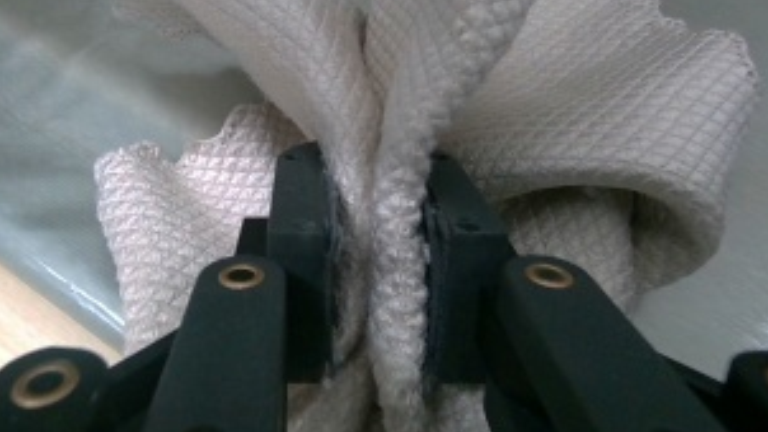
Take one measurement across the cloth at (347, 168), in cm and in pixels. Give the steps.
True size ≈ 11.1 cm
Endpoints: (97, 168), (726, 168)
Apparent size = 726 − 97 = 629 px
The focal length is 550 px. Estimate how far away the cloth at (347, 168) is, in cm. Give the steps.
Depth = focal length × true size ÷ apparent size = 550 × 11.1 ÷ 629 = 9.7 cm
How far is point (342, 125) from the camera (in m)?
0.096
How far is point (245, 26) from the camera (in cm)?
10.1
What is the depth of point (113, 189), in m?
0.102
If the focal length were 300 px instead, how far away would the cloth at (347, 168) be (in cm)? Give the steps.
Depth = focal length × true size ÷ apparent size = 300 × 11.1 ÷ 629 = 5.3 cm
